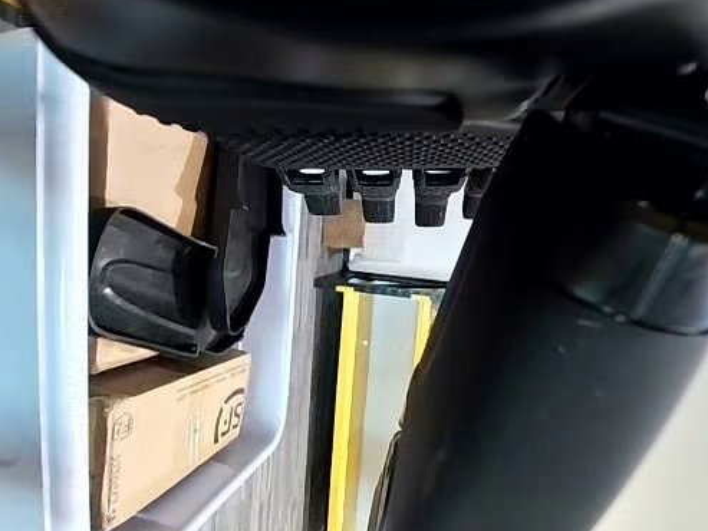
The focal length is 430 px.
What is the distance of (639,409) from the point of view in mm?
56

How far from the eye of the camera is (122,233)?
19.24 inches

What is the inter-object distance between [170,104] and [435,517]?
8.0cm

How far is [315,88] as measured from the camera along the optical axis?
2.28 inches

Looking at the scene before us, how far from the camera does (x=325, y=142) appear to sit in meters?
0.086

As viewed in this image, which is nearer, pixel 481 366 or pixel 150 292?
pixel 481 366

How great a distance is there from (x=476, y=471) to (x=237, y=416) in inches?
28.21

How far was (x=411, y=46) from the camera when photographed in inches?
1.96

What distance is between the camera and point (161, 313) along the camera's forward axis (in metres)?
0.552

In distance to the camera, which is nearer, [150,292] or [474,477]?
[474,477]

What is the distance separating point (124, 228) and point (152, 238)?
0.126 feet

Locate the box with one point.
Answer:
[16,323]

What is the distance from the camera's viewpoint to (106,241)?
1.557 feet

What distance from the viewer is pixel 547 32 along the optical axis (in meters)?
0.045

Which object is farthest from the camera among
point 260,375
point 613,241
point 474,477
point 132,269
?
point 260,375

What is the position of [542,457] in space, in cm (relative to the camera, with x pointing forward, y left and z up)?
(6.2, -2.8, -2.8)

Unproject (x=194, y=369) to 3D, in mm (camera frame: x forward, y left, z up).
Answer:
(608, 205, -136)

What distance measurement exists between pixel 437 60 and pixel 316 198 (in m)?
0.091
